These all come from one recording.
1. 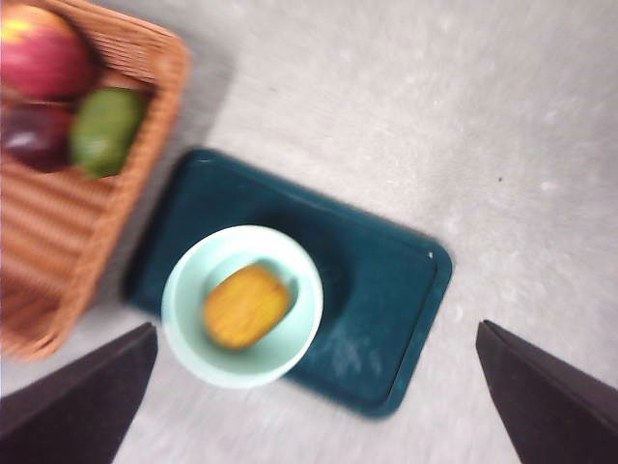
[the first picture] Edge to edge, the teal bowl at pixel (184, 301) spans 12.9 centimeters.
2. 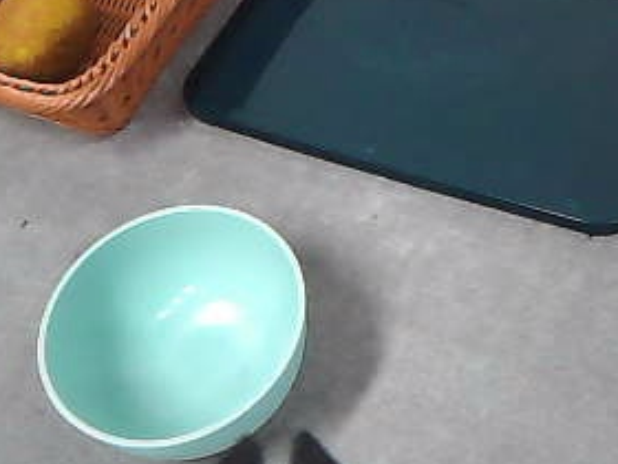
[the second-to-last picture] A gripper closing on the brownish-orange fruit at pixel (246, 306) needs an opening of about 7.3 centimeters.
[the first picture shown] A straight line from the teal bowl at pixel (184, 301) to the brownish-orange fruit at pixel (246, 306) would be 5.0 centimeters long.
